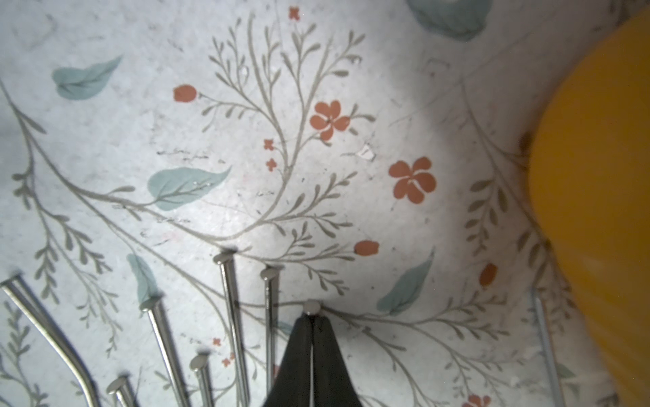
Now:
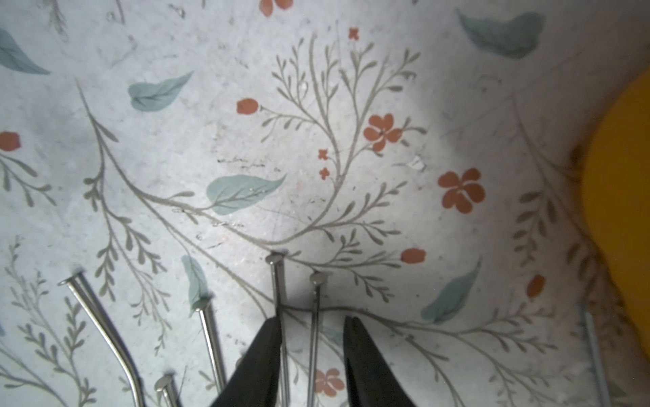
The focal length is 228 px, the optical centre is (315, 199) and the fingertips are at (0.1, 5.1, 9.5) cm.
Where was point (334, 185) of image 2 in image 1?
[283, 177]
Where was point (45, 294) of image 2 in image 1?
out of view
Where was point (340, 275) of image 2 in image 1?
[294, 270]
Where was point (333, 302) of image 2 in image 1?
[288, 297]
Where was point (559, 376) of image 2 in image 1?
[512, 361]
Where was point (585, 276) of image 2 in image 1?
[535, 263]
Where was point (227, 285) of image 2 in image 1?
[177, 283]
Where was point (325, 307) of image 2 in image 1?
[280, 303]
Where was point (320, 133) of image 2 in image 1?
[264, 121]
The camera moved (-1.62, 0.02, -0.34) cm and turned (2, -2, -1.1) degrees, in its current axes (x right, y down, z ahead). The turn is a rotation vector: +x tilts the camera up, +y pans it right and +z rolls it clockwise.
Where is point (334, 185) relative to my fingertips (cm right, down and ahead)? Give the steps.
Match in image 1: (283, 177)
Lens distortion: small
Without the rotation = (283, 177) rotated by (-2, 2, 1.1) degrees = (292, 185)
Parallax in x = 292 − 334 = -42 px
Pixels from centre = 292 − 315 = -23 px
Depth = (focal length × move right − pixels from centre × move ahead) / parallax = (228 × (-1.62) − (-23) × (-0.34)) / (-42) = (-369.36 − 7.82) / (-42) = -377.18 / (-42) = 9.0 cm
Right of the camera = (x − centre x) × depth / focal length = (334 − 315) × 9.0 / 228 = 0.8 cm
Down from the camera = (y − centre y) × depth / focal length = (185 − 199) × 9.0 / 228 = -0.6 cm
From the fingertips = (right, down, depth) − fingertips = (0.8, -0.6, 9.0) − (0.1, 5.1, 9.5) = (0.7, -5.7, -0.5) cm
Would the fingertips close on that exact spot? no
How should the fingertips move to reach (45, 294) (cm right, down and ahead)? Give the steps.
Match in image 1: out of view, so can't triangulate
Depth ≈ 10.3 cm
Right of the camera ≈ -12.3 cm
Down from the camera ≈ 4.1 cm
From the fingertips = (right, down, depth) − fingertips = (-12.3, 4.1, 10.3) − (0.1, 5.1, 9.5) = (-12.4, -1.0, 0.8) cm
Would the fingertips close on that exact spot? no
